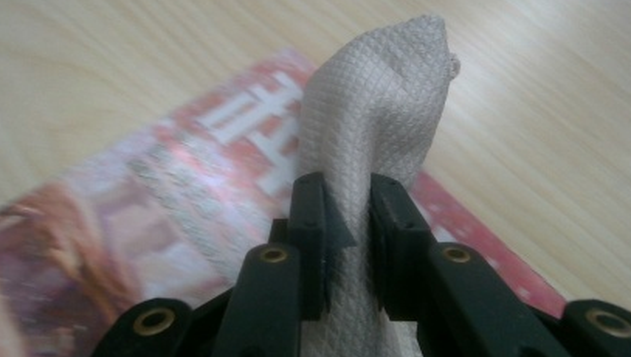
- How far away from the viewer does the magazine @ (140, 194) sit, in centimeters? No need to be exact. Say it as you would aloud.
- eleven centimetres
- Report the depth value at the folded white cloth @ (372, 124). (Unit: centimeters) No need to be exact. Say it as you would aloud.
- nine centimetres
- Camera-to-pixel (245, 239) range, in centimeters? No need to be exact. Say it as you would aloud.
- eleven centimetres
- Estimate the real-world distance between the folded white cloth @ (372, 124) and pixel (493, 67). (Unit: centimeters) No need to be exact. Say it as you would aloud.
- thirteen centimetres
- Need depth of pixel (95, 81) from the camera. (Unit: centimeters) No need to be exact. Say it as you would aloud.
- thirteen centimetres
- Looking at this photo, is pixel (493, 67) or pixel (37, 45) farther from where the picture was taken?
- pixel (493, 67)
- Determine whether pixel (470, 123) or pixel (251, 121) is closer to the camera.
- pixel (251, 121)
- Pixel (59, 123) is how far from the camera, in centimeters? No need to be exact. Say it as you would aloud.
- twelve centimetres
